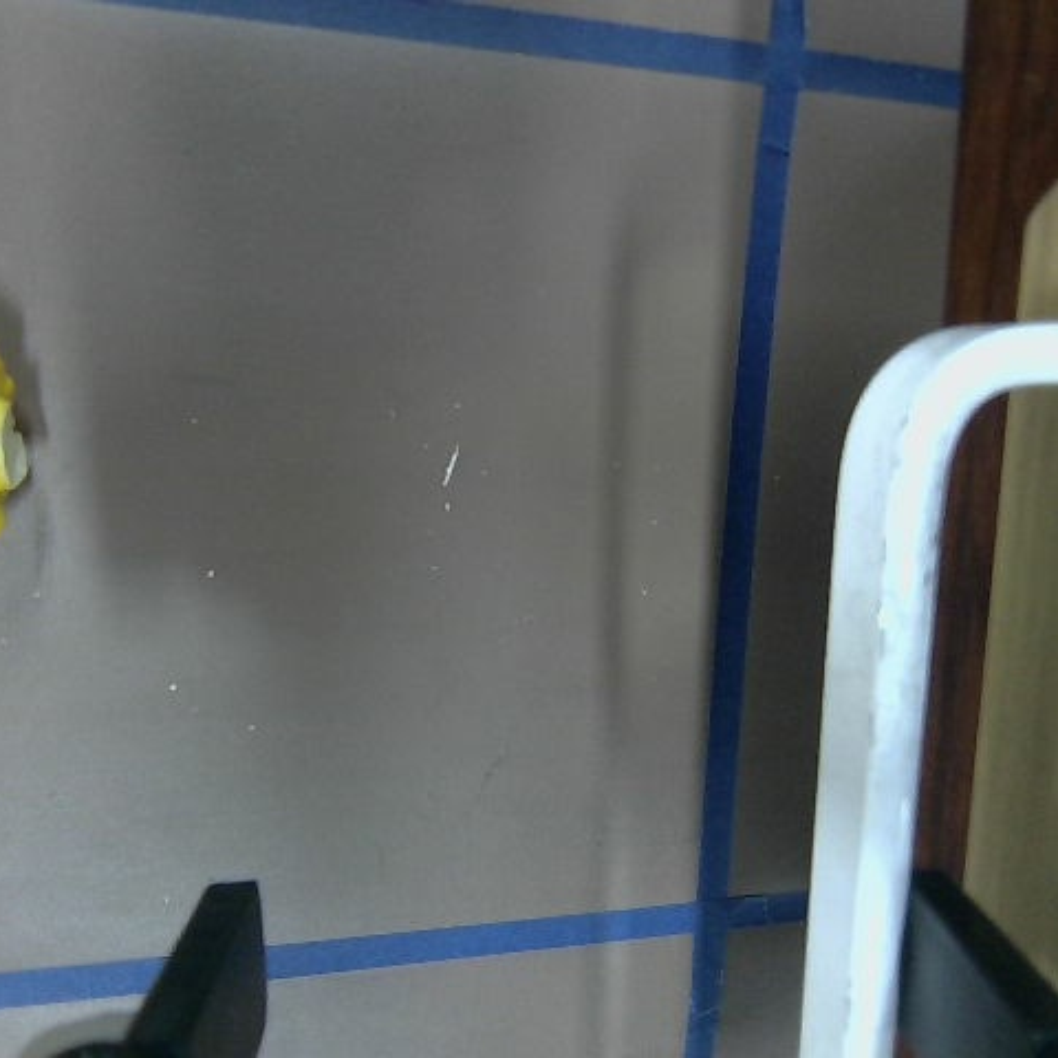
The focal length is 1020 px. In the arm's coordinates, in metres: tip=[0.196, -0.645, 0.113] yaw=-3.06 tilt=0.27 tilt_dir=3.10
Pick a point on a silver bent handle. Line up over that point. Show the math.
Silver bent handle: at (913, 413)
Where the gripper would land: (422, 692)
Offset right in the picture ≈ 0.033 m
Offset up in the picture ≈ 0.076 m
Picture right, in the arm's axes = (cos(yaw), sin(yaw)) = (cos(-3.06), sin(-3.06)) = (-0.997, -0.082)
Picture up, in the arm's axes = (-sin(yaw), cos(yaw)) = (0.082, -0.997)
Move = offset right × picture right + offset up × picture up = 0.033 × (-0.997, -0.082) + 0.076 × (0.082, -0.997) = (-0.027, -0.078) m
Target = tip + move = (0.196, -0.645) + (-0.027, -0.078) = (0.169, -0.723) m
Distance to move = √((-0.027)² + (-0.078)²) = 0.083 m
Lined up before the move (within 0.02 m)? 0.083 ≥ 0.02, so no
